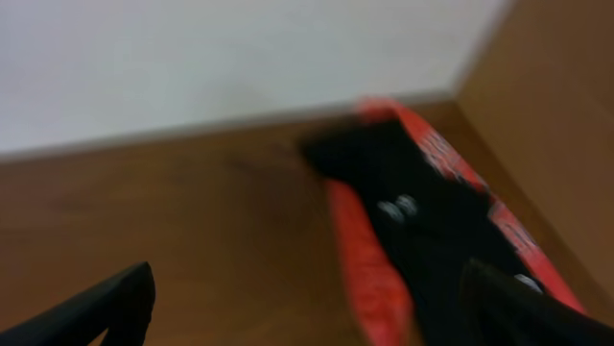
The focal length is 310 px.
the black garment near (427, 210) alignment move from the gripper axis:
18 centimetres to the right, 17 centimetres down
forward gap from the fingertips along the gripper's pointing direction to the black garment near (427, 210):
31 centimetres
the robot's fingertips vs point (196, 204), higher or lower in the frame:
lower
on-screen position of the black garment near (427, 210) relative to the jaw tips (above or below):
above
